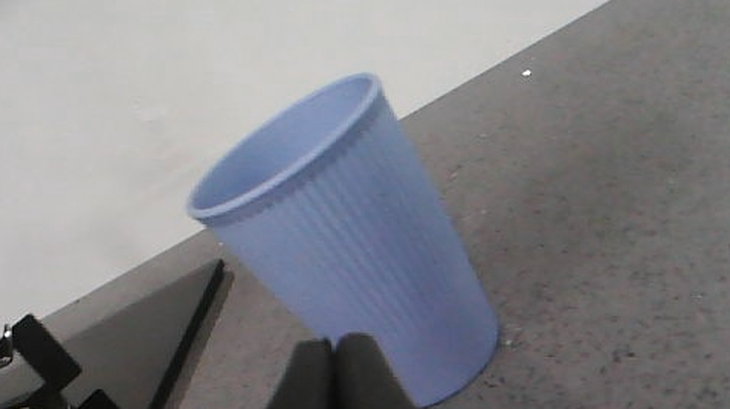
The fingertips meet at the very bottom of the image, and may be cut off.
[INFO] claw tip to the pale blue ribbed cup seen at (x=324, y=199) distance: 11.5 cm
